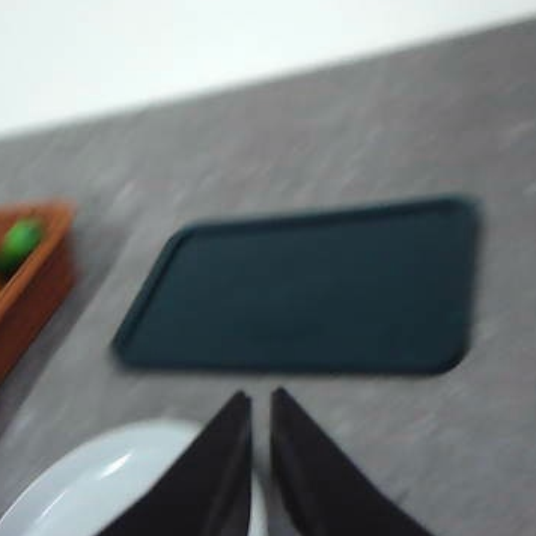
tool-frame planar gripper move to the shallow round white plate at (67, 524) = 11.6 cm to the left; 23.3 cm down.
